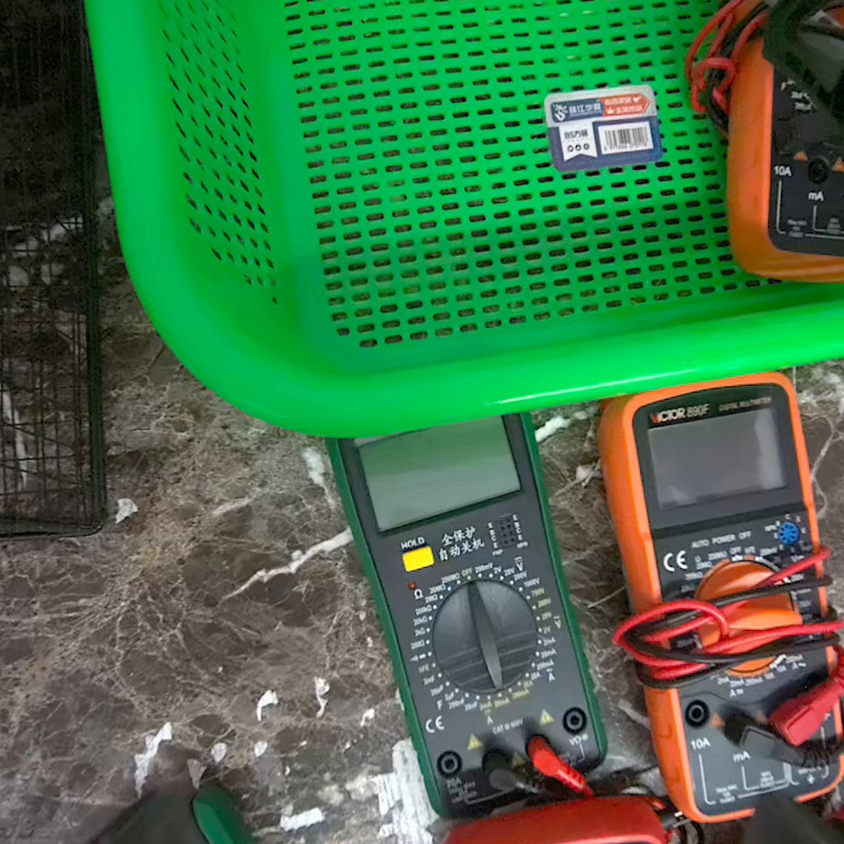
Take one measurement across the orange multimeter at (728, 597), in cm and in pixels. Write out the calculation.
True size ~ 7.8 cm
Opposite edges: (632, 618), (825, 577)
Size in the image = sqrt((825 - 632)**2 + (618 - 577)**2) = 197 px
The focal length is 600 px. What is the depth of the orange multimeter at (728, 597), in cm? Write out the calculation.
Depth = focal length * true size / size in the image = 600 * 7.8 / 197 = 23.8 cm
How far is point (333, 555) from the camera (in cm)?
27.1
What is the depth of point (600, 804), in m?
0.24
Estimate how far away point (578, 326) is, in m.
0.27
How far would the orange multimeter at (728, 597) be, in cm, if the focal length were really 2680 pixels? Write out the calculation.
Depth = focal length * true size / size in the image = 2680 * 7.8 / 197 = 106.1 cm
